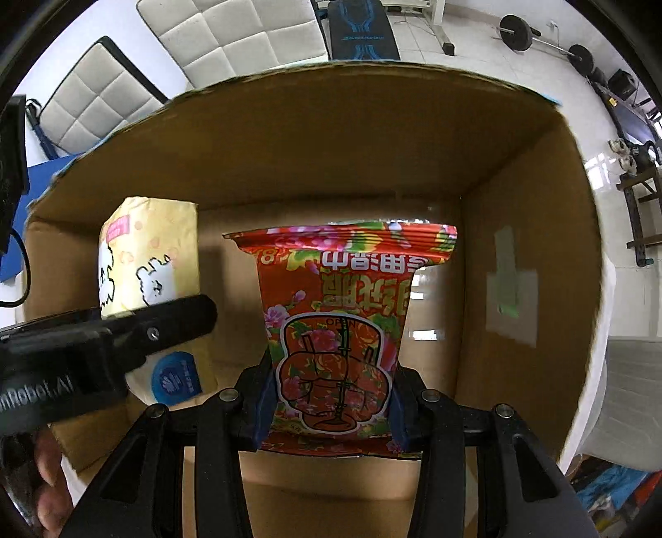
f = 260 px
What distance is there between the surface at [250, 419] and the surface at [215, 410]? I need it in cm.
Approximately 1.1 centimetres
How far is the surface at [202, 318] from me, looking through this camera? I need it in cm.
Approximately 10.5 centimetres
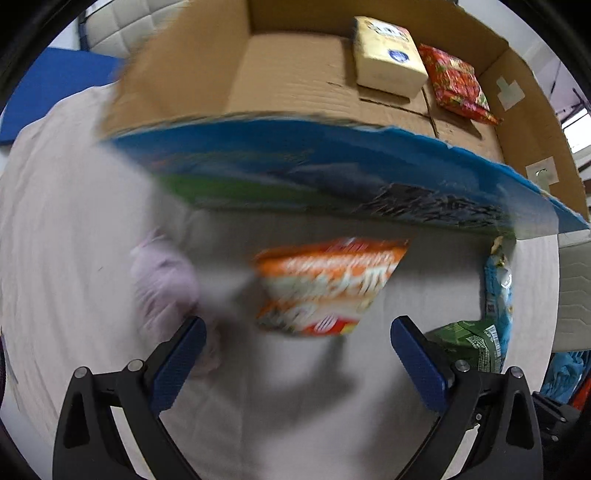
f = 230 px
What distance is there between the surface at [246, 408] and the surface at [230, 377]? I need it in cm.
Approximately 2.8 centimetres
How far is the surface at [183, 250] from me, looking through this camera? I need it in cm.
Approximately 14.6 centimetres
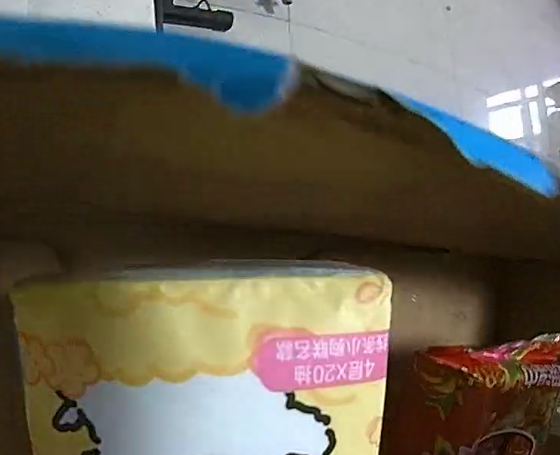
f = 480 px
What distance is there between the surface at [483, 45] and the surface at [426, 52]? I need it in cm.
Approximately 34.9 centimetres
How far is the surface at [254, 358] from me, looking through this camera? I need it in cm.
Approximately 7.2 centimetres
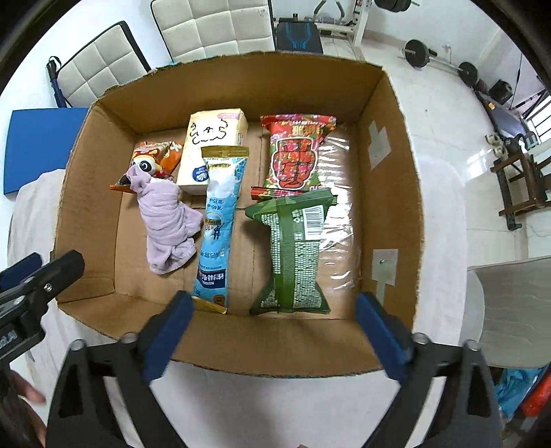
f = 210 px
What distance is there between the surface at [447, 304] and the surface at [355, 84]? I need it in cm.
Approximately 28.7 centimetres
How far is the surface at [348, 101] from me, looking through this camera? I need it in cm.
Approximately 18.4 centimetres
